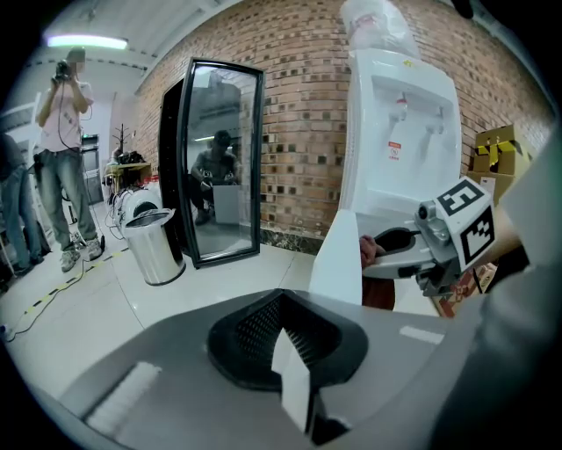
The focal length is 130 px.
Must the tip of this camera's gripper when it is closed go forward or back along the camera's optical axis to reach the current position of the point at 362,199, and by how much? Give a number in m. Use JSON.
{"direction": "forward", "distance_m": 0.164}

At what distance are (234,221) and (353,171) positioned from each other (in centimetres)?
59.2

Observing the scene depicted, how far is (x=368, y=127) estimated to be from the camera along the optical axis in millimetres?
221

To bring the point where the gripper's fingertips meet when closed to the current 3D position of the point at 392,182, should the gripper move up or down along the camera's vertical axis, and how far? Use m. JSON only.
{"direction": "up", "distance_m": 0.155}

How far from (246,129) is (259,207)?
0.399 meters

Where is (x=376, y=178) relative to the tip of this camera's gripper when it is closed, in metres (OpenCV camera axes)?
(0.224, -0.161, 0.156)

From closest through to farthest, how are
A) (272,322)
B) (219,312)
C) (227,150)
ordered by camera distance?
(219,312), (272,322), (227,150)

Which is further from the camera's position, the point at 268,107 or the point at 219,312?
the point at 268,107

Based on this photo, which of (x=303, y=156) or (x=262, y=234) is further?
(x=262, y=234)

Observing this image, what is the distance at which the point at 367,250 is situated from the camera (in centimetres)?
15.1

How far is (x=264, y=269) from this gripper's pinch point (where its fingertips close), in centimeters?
60.3

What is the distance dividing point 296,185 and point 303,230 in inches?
10.74

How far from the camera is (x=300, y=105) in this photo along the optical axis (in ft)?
1.868

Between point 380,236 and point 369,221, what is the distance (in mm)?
136

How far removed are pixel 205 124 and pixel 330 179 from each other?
0.654 meters

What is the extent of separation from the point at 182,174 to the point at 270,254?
62.7cm

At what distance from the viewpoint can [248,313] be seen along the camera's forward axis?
0.224 feet

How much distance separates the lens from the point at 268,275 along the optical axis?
635 millimetres

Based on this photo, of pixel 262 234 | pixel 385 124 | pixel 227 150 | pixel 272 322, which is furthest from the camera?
pixel 262 234

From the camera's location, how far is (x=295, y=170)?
0.707 metres

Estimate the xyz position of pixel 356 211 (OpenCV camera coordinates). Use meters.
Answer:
(0.185, -0.030, 0.288)

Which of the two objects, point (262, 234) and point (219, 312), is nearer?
point (219, 312)

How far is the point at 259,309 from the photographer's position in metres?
0.076

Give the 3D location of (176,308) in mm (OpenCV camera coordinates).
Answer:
(-415, 342, 402)

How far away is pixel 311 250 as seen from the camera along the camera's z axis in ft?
2.629

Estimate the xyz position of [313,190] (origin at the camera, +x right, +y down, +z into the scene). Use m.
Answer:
(0.191, -0.186, 0.704)

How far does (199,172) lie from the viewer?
51.4 cm
